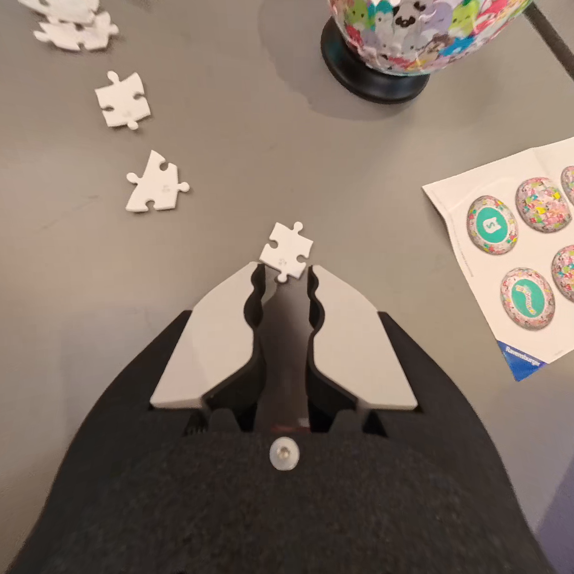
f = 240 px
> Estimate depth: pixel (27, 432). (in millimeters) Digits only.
115
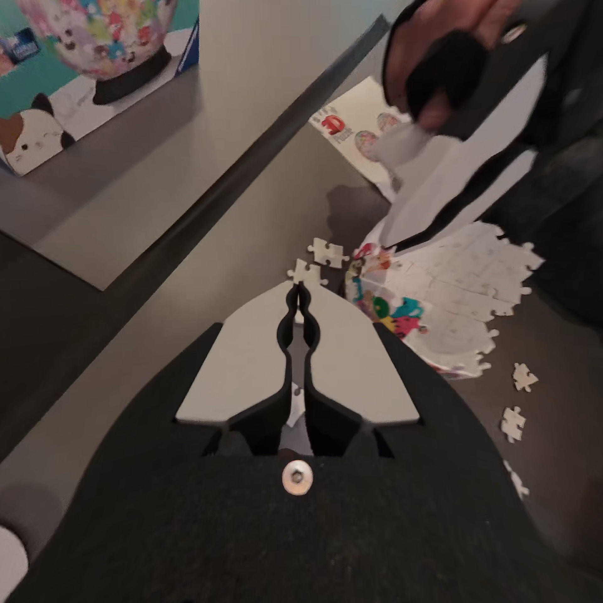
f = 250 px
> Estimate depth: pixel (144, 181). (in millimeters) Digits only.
197
